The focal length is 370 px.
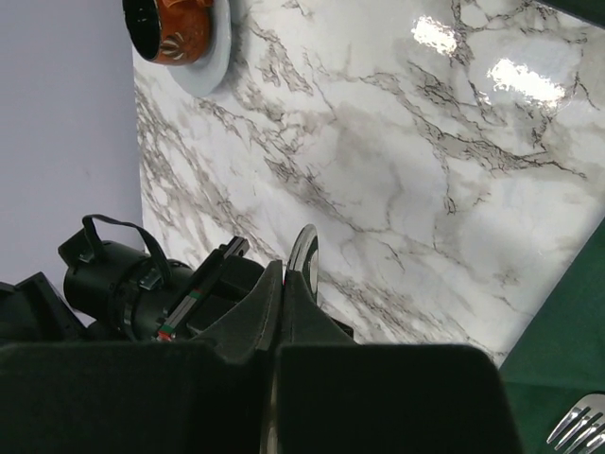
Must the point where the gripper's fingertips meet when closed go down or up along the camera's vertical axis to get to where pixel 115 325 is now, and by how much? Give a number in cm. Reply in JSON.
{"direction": "down", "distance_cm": 4.4}

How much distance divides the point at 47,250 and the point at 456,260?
2.381ft

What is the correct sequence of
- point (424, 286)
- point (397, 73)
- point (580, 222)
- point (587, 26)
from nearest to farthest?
1. point (587, 26)
2. point (580, 222)
3. point (397, 73)
4. point (424, 286)

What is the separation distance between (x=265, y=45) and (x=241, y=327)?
0.31m

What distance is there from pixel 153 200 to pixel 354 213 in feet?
1.51

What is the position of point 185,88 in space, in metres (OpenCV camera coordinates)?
(-0.134, -0.160, 0.413)

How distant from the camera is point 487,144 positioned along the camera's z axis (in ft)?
0.75

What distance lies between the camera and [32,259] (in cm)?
67.8

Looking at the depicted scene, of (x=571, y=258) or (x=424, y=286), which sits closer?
(x=571, y=258)

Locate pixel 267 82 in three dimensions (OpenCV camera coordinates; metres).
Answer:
(-0.036, -0.140, 0.347)

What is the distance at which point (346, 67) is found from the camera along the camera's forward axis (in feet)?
0.92

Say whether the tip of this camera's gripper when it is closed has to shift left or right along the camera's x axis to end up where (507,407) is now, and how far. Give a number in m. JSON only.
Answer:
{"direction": "right", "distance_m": 0.023}

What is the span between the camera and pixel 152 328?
22.6 centimetres

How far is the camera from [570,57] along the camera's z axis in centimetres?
18.6

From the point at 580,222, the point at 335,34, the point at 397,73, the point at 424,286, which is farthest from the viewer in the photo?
the point at 424,286

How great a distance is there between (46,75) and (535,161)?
583 mm

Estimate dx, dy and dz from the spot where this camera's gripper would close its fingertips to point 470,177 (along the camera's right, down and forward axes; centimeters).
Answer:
(11.6, -5.5, 9.5)

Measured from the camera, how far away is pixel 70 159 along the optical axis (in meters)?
0.60

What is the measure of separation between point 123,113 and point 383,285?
51.5cm

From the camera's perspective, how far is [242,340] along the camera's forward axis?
0.257 feet

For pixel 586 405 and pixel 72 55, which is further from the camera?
pixel 72 55

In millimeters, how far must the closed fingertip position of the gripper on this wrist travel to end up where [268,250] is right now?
301

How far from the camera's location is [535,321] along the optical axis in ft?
0.75

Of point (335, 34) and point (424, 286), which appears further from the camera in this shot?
point (424, 286)

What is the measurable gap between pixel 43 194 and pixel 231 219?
14.14 inches

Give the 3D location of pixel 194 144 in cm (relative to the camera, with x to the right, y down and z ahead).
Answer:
(-14.5, -11.4, 48.5)

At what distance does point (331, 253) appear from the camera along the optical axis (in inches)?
14.57
